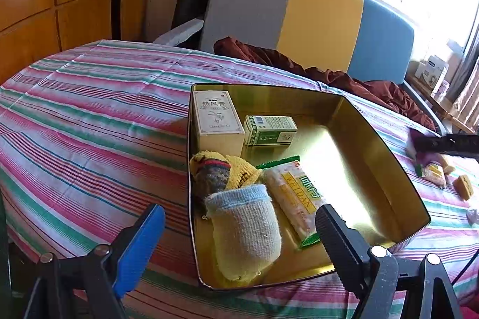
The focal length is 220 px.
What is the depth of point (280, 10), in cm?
85.7
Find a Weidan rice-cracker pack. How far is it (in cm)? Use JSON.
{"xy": [297, 198], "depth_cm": 21.3}
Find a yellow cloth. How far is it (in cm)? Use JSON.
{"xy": [234, 174], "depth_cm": 20.6}
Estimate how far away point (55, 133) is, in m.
0.254
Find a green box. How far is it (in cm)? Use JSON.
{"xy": [271, 130], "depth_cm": 28.9}
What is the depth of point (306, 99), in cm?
36.3
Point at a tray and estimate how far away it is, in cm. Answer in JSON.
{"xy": [363, 158], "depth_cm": 31.7}
